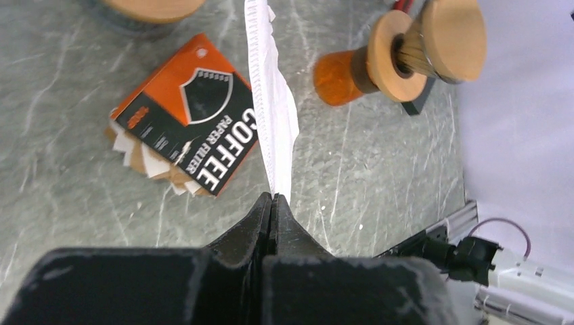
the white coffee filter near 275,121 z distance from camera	125 millimeters
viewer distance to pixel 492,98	760 millimeters
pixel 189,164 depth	313 millimeters
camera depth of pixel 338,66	449 millimeters
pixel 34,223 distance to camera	286 millimeters
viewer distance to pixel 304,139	478 millimeters
